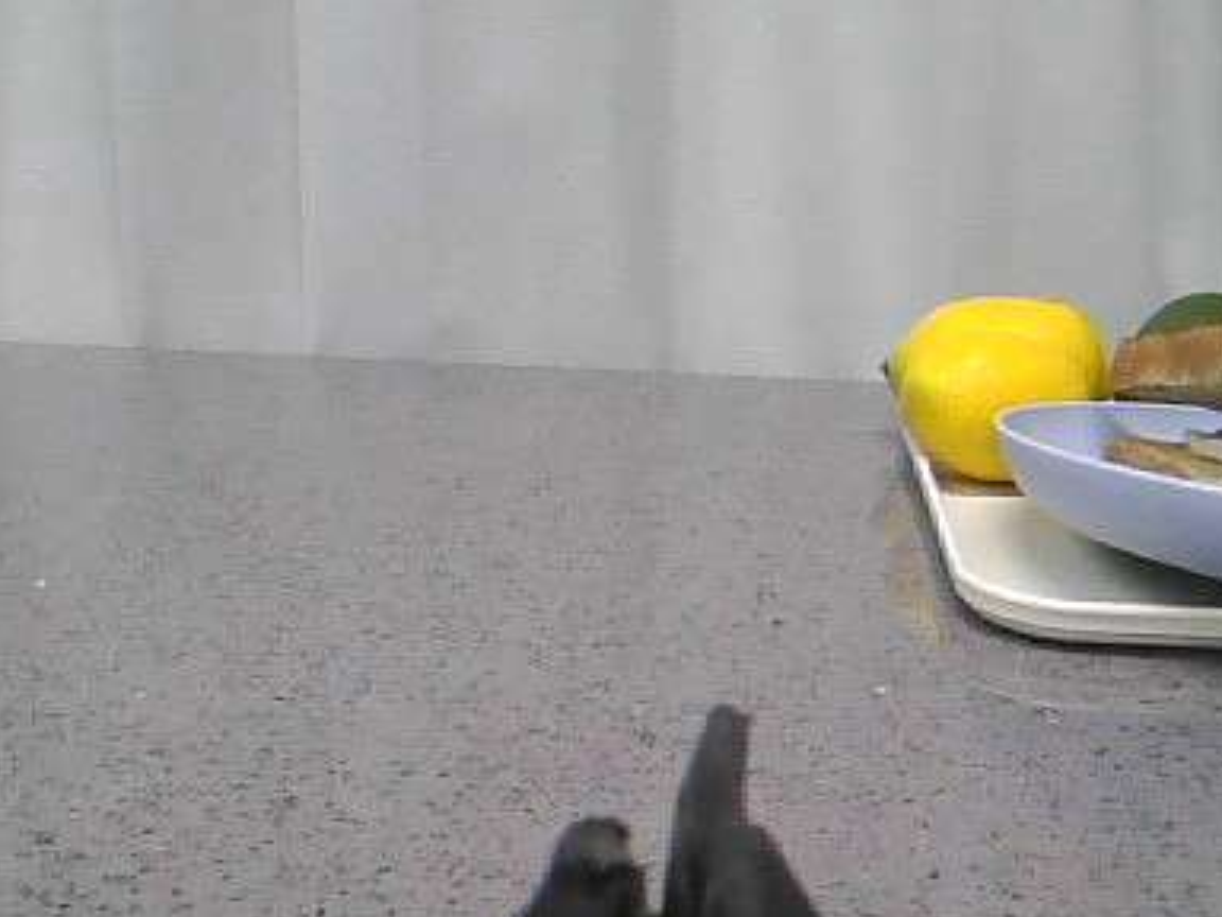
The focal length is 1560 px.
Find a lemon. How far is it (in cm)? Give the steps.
Position in the image: (959, 377)
Edges: (921, 447), (1029, 339)
Apparent size = √((1029 − 921)² + (447 − 339)²) = 153 px
Physical size ≈ 5.8 cm
Distance = focal length × physical size ÷ apparent size = 1560 × 5.8 ÷ 153 = 59.1 cm
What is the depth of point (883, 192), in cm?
75.4
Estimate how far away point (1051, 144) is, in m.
0.742
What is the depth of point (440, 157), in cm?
75.2
